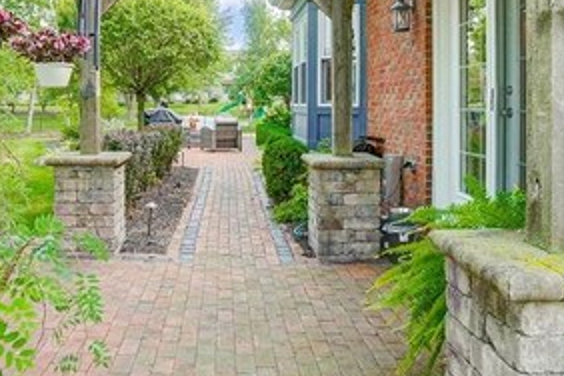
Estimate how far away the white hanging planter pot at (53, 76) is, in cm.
472.3
